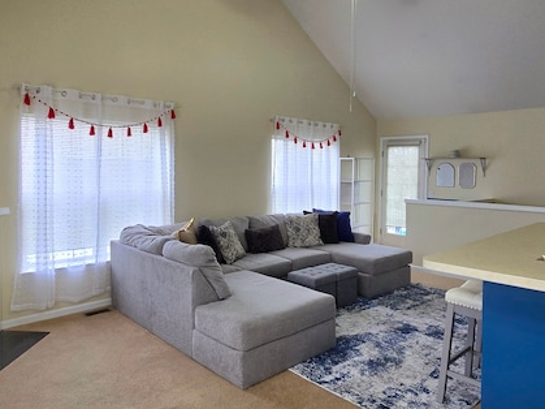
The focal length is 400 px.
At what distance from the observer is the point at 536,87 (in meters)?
5.17

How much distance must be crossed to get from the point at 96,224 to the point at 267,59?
3049mm

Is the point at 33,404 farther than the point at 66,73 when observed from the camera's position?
No

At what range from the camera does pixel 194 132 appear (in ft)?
14.8

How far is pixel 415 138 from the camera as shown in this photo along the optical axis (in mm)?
6677

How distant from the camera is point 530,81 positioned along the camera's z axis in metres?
5.11

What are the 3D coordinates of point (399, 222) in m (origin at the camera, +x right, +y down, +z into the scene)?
(2.11, 0.28, 7.02)

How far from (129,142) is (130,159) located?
0.17 meters

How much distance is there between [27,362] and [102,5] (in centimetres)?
317

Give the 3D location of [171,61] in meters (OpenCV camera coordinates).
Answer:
(-1.11, -1.55, 4.23)

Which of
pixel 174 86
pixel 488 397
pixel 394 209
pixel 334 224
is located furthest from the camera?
pixel 394 209

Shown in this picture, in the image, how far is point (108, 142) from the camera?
12.4 ft

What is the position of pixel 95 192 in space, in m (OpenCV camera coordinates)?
(-1.71, -0.12, 3.73)

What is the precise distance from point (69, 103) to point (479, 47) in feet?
15.0

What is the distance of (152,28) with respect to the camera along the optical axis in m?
4.04

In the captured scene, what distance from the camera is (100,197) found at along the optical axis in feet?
12.4

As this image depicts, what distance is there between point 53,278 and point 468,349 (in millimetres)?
3353

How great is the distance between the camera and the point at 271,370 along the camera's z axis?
2.78 meters

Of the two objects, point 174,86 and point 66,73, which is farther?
point 174,86

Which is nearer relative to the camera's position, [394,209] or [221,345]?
[221,345]

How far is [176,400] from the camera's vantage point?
246cm

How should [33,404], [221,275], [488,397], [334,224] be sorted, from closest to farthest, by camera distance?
[488,397]
[33,404]
[221,275]
[334,224]

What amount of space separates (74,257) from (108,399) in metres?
1.67
